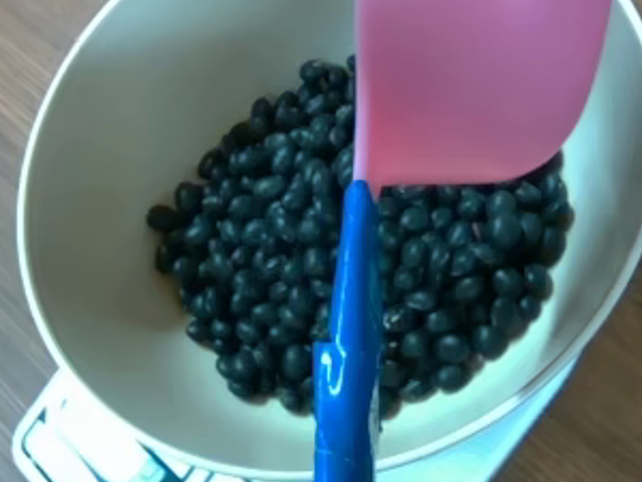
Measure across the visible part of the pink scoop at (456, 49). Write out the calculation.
Physical size ~ 3.9 cm
Endpoints: (358, 49), (600, 49)
Size in the image = 600 - 358 = 242 px
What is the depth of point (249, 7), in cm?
22.9
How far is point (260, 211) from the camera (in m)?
0.228
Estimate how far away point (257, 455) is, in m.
0.172
